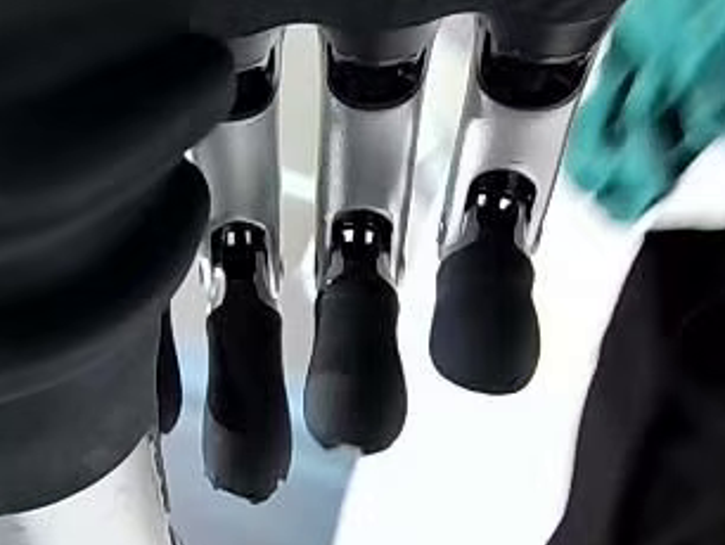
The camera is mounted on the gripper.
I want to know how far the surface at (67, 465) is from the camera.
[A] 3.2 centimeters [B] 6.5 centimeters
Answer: [B]
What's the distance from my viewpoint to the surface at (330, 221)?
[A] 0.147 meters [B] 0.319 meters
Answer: [A]
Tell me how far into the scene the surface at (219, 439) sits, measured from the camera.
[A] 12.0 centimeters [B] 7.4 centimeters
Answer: [A]
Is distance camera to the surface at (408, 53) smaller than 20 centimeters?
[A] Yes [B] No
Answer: [A]
